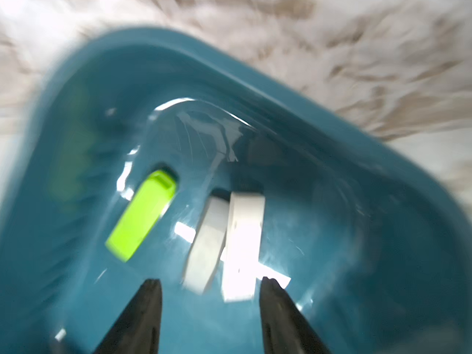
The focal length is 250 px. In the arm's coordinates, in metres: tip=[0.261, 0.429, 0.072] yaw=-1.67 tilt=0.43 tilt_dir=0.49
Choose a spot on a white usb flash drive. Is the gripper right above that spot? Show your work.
White usb flash drive: at (242, 247)
Going straight down, the gripper lands at: (233, 240)
Offset right in the image ≈ 0.005 m
Offset up in the image ≈ -0.003 m
Image right, in the arm's axes = (cos(yaw), sin(yaw)) = (cos(-1.67), sin(-1.67)) = (-0.099, -0.995)
Image up, in the arm's axes = (-sin(yaw), cos(yaw)) = (0.995, -0.099)
Move = offset right * image right + offset up * image up = 0.005 * (-0.099, -0.995) + (-0.003) * (0.995, -0.099) = (-0.003, -0.005) m
New position = tip + move = (0.261, 0.429) + (-0.003, -0.005) = (0.258, 0.424) m
Distance to move = sqrt((-0.003)^2 + (-0.005)^2) = 0.006 m
Lined up (within 0.02 m)? 0.006 < 0.02, so yes
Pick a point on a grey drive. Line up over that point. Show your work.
Grey drive: at (205, 241)
Going straight down, the gripper lands at: (233, 240)
Offset right in the image ≈ -0.017 m
Offset up in the image ≈ -0.004 m
Image right, in the arm's axes = (cos(yaw), sin(yaw)) = (cos(-1.67), sin(-1.67)) = (-0.099, -0.995)
Image up, in the arm's axes = (-sin(yaw), cos(yaw)) = (0.995, -0.099)
Move = offset right * image right + offset up * image up = -0.017 * (-0.099, -0.995) + (-0.004) * (0.995, -0.099) = (-0.002, 0.017) m
New position = tip + move = (0.261, 0.429) + (-0.002, 0.017) = (0.259, 0.446) m
Distance to move = sqrt((-0.002)^2 + 0.017^2) = 0.017 m
Lined up already (within 0.02 m)? 0.017 < 0.02, so yes
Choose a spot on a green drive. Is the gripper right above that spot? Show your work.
Green drive: at (141, 216)
Going straight down, the gripper lands at: (233, 240)
Offset right in the image ≈ -0.056 m
Offset up in the image ≈ 0.007 m
Image right, in the arm's axes = (cos(yaw), sin(yaw)) = (cos(-1.67), sin(-1.67)) = (-0.099, -0.995)
Image up, in the arm's axes = (-sin(yaw), cos(yaw)) = (0.995, -0.099)
Move = offset right * image right + offset up * image up = -0.056 * (-0.099, -0.995) + 0.007 * (0.995, -0.099) = (0.013, 0.055) m
New position = tip + move = (0.261, 0.429) + (0.013, 0.055) = (0.274, 0.484) m
Distance to move = sqrt(0.013^2 + 0.055^2) = 0.057 m
Lined up (within 0.02 m)? 0.057 >= 0.02, so no
